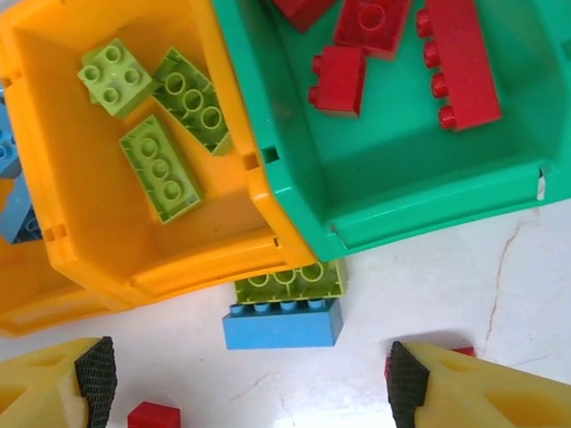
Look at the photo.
Operator: Which way, left or right, is the correct direction to pan the camera to centre the green bin seen at column 404, row 159?
Robot: right
Operator: Which side, right or left, should the arm veer to avoid clipping the green bin seen at column 404, row 159?
Robot: left
